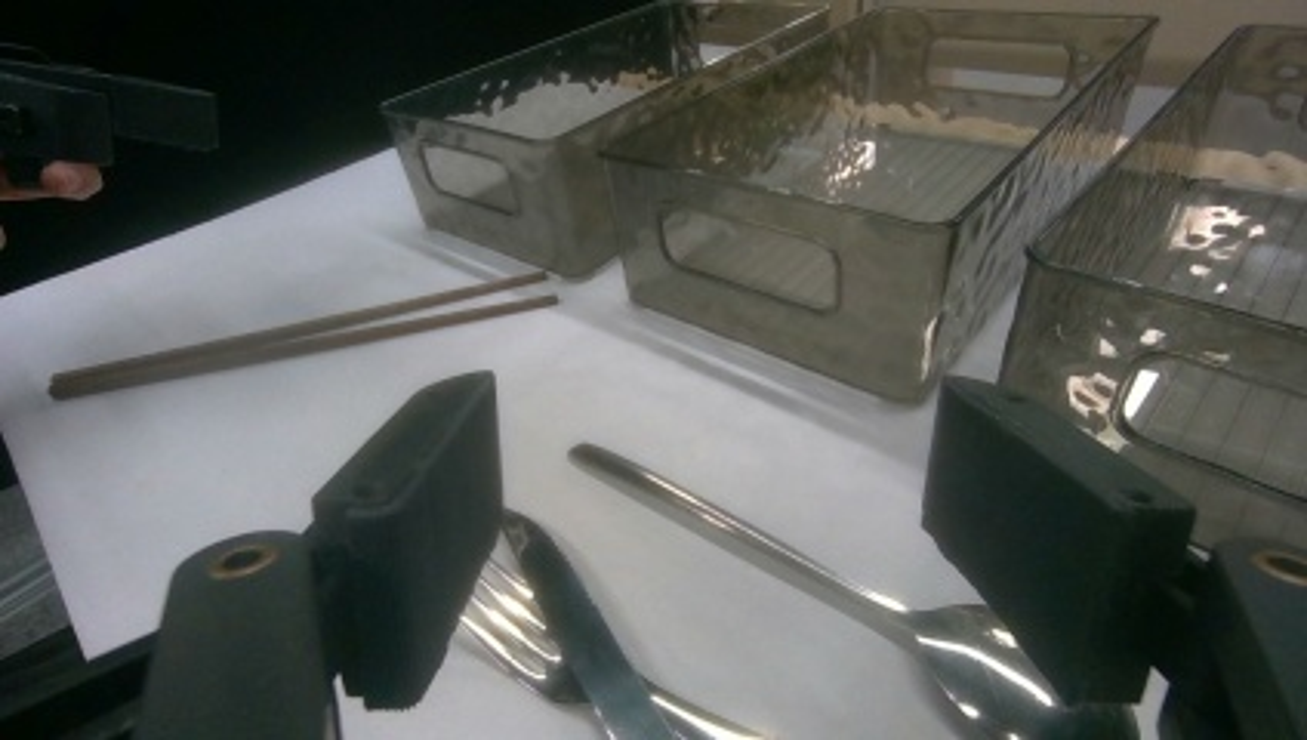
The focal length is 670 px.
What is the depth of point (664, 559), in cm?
21.5
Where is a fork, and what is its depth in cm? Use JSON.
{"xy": [500, 618], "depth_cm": 20.3}
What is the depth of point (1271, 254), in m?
0.29
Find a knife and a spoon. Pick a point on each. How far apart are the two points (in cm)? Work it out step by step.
Knife: at (614, 686), depth: about 17.3 cm
Spoon: at (960, 639), depth: about 18.2 cm
Difference across the image: about 9.4 cm
Depth difference = 18.2 - 17.3 = 0.9 cm
Distance = sqrt(difference across the image^2 + depth difference^2) = sqrt(9.4^2 + 0.9^2) = 9.4 cm
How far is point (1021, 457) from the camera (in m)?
0.07
